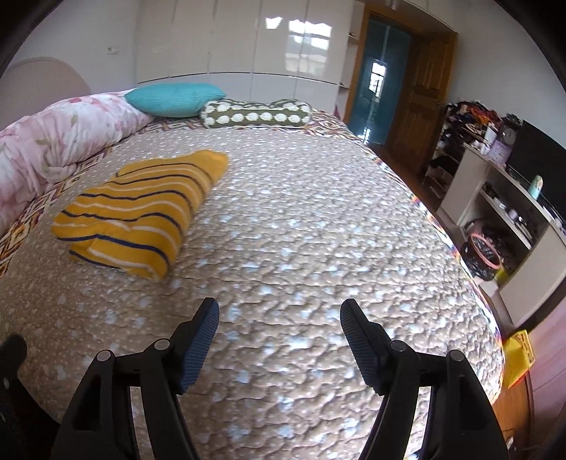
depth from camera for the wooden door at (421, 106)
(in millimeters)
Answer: 1871 mm.
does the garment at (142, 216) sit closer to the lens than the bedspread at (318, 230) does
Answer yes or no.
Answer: Yes.
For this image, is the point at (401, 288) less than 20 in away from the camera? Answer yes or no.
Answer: Yes.
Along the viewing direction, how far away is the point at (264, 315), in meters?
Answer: 0.201 m.
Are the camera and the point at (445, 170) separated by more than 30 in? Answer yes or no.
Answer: Yes.
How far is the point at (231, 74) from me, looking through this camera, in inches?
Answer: 62.2 in.
